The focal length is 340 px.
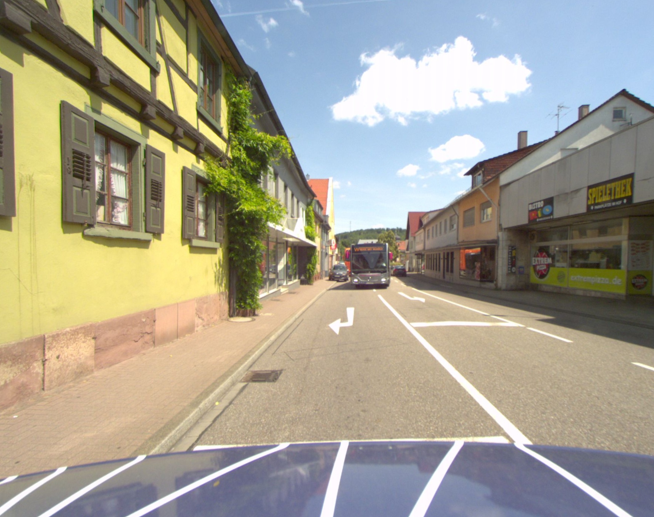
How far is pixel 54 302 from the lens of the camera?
4.05 metres

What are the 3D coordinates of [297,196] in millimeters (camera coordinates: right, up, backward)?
(-1746, 3883, -21759)

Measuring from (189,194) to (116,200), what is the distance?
1.74m

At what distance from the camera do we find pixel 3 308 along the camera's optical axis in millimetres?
3486

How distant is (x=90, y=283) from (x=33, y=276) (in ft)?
2.65

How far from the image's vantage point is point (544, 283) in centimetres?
1724

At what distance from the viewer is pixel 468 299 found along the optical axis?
16.3 metres

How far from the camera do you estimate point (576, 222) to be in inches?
556

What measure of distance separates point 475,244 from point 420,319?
52.3 ft

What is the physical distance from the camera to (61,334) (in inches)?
162

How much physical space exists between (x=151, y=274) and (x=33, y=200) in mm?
2250

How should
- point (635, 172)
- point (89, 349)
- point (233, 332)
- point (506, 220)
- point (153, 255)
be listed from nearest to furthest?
point (89, 349) < point (153, 255) < point (233, 332) < point (635, 172) < point (506, 220)

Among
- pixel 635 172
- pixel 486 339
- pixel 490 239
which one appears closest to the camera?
pixel 486 339

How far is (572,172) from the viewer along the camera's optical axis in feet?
44.1

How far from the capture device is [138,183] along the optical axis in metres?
5.48

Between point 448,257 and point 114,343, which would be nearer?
point 114,343

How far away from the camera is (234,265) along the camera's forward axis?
29.9ft

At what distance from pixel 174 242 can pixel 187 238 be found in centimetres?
36

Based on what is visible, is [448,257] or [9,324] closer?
[9,324]

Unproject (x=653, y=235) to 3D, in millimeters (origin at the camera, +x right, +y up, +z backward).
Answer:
(12199, 840, -11965)

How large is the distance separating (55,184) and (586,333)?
10268mm

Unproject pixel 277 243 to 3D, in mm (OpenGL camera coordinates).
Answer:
(-2592, 769, -18622)

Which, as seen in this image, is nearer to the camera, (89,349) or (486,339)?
(89,349)
